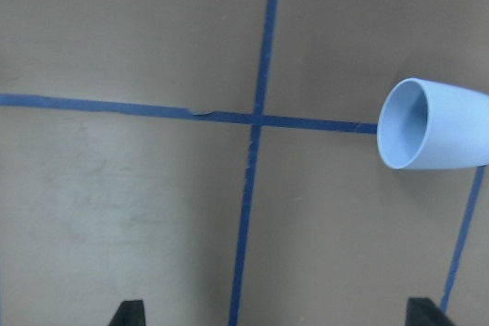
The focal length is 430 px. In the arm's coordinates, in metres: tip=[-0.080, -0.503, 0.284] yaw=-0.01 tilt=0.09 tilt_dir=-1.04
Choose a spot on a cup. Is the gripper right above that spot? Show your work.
Cup: pixel (434, 125)
Spot straight below the gripper: (247, 164)
Offset right in the picture: about 0.149 m
Offset up in the picture: about 0.040 m
Picture right, in the arm's axes = (cos(yaw), sin(yaw)) = (cos(-0.01), sin(-0.01)) = (1.000, -0.010)
Picture up, in the arm's axes = (-sin(yaw), cos(yaw)) = (0.010, 1.000)
Move = offset right * picture right + offset up * picture up = 0.149 * (1.000, -0.010) + 0.040 * (0.010, 1.000) = (0.149, 0.039) m
Goal = tip + move = (-0.080, -0.503) + (0.149, 0.039) = (0.069, -0.464) m
Distance to move = sqrt(0.149^2 + 0.039^2) = 0.154 m
Lined up (within 0.02 m)? 0.154 >= 0.02, so no
